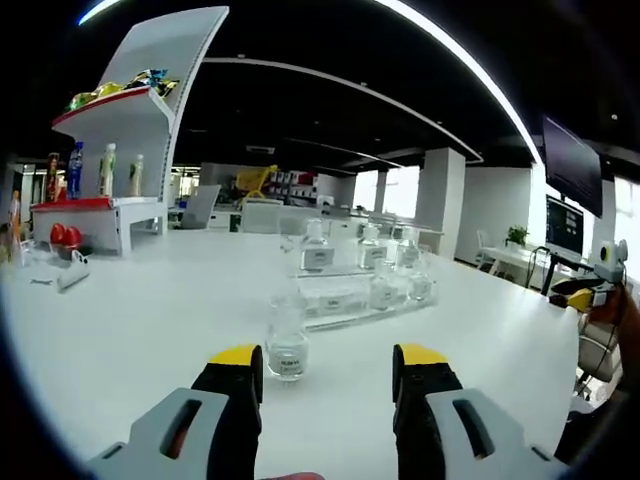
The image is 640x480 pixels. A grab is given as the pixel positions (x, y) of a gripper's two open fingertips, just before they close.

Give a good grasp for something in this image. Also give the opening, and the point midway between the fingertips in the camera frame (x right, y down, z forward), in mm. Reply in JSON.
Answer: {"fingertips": [[263, 327], [313, 324]], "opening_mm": 50, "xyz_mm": [-37, 81, 193]}

